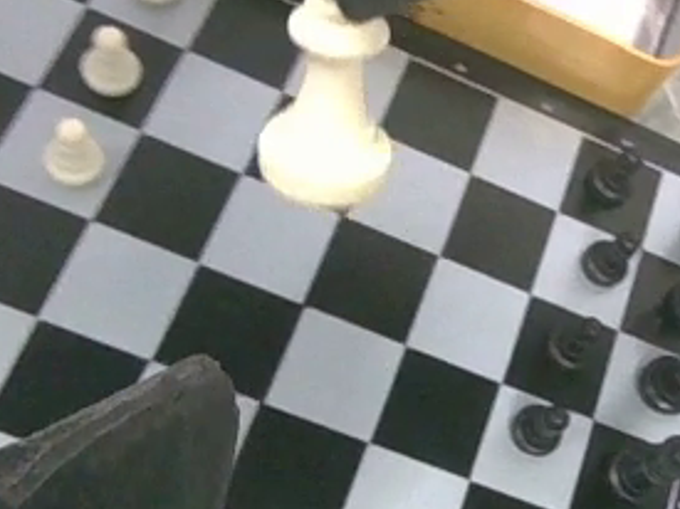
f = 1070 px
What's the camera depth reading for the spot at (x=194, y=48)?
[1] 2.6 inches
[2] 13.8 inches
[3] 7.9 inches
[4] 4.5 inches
2
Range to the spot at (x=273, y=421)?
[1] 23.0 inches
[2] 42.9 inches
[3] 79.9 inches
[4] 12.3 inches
4
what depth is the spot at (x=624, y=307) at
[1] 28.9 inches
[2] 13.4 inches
2
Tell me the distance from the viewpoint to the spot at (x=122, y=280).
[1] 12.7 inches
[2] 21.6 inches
1
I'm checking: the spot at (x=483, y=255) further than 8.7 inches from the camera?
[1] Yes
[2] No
1
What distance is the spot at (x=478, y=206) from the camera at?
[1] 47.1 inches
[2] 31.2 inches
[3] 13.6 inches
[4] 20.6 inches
3
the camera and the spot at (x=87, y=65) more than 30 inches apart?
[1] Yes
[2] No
2
